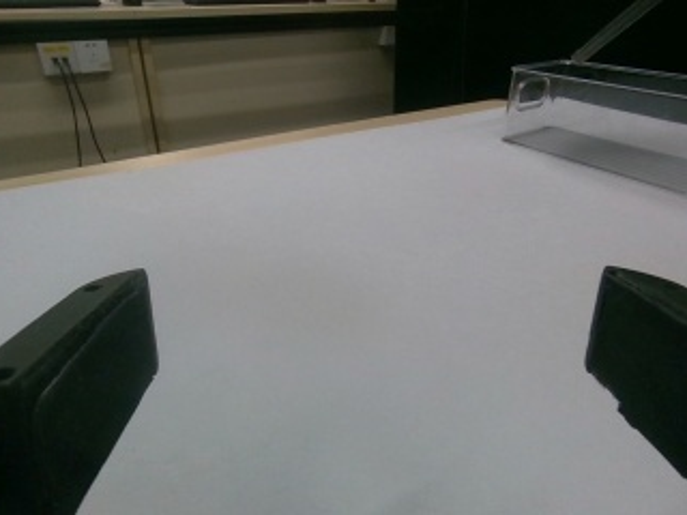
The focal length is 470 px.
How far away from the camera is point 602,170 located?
0.426 meters

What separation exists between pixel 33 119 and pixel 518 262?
4.466 feet

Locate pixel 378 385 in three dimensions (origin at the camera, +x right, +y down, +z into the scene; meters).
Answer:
(0.015, 0.054, 0.196)

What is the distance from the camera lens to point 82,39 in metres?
1.113

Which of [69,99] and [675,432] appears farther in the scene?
[69,99]

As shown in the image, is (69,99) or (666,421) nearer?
(666,421)

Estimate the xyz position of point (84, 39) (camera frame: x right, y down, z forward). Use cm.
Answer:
(-64.8, -54.6, 112.6)

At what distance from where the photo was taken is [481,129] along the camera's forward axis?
53.1cm

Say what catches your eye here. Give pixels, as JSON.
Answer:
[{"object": "clear bin", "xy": [642, 106]}]

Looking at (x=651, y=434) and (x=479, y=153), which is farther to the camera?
(x=479, y=153)

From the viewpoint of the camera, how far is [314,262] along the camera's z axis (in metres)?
0.277

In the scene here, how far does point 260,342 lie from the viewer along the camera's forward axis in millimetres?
215

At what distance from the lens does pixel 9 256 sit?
27.1cm

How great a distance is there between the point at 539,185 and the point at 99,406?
0.388 m

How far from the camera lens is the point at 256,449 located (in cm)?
16.7

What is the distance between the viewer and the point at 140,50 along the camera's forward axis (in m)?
1.294

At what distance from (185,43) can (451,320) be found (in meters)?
1.414

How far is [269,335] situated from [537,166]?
0.325m
